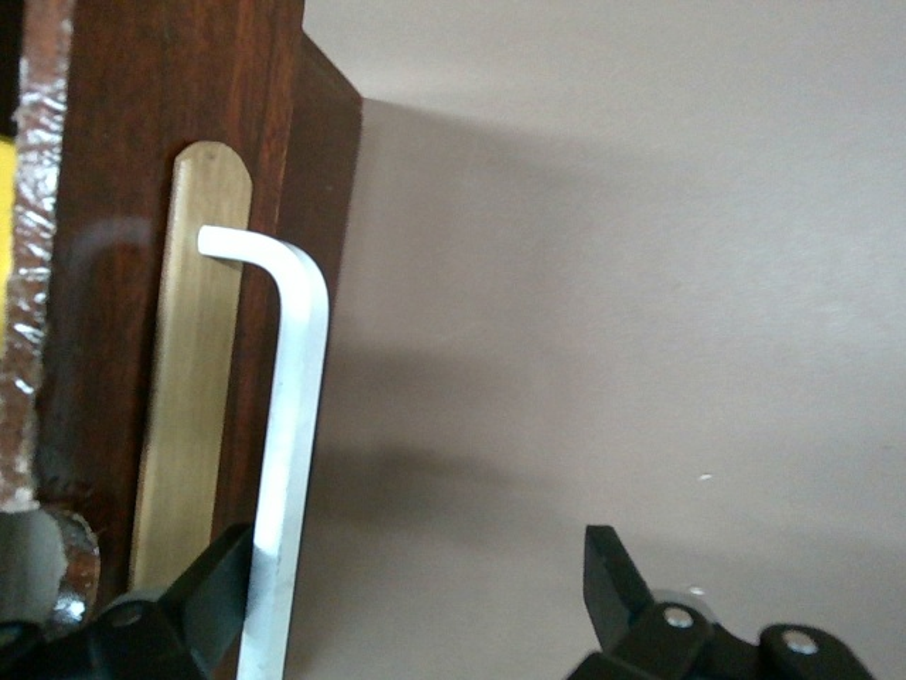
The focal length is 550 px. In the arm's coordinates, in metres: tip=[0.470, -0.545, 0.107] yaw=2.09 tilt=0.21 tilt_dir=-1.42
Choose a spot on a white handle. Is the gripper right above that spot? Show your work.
White handle: at (293, 269)
Going straight down, the gripper lands at: (483, 465)
Gap right in the image ≈ -0.021 m
Gap up in the image ≈ 0.081 m
Image right, in the arm's axes = (cos(yaw), sin(yaw)) = (cos(2.09), sin(2.09)) = (-0.496, 0.868)
Image up, in the arm's axes = (-sin(yaw), cos(yaw)) = (-0.868, -0.496)
Move = gap right × image right + gap up × image up = -0.021 × (-0.496, 0.868) + 0.081 × (-0.868, -0.496) = (-0.060, -0.058) m
Goal = tip + move = (0.470, -0.545) + (-0.060, -0.058) = (0.410, -0.603) m
Distance to move = √((-0.060)² + (-0.058)²) = 0.083 m
Lined up (within 0.02 m)? 0.083 ≥ 0.02, so no
